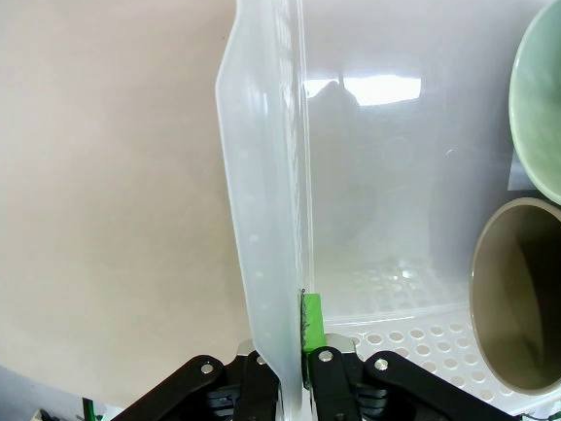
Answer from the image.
### Out of the spot at pixel (145, 249) and the spot at pixel (541, 85), which one is the farther away?
It's the spot at pixel (145, 249).

### Tell me the distance from the viewpoint to the spot at pixel (454, 196). Answer in cm.
17.6 cm.

### Could you check which is nearer to the camera, the spot at pixel (420, 305) or the spot at pixel (85, 116)?
It's the spot at pixel (85, 116).

### In this picture, how far from the camera is the spot at pixel (111, 399) in cm?
Estimated at 29.9 cm.

### What depth does the camera see the spot at pixel (156, 206) at in cm?
The depth is 19.8 cm.

### Roughly how far is the spot at pixel (111, 399) from the spot at pixel (420, 305) in the actual scene in cm?
Roughly 31.1 cm in a straight line.

### How far off is the spot at pixel (145, 249) from the spot at pixel (541, 85) in cm?
Roughly 24.8 cm in a straight line.

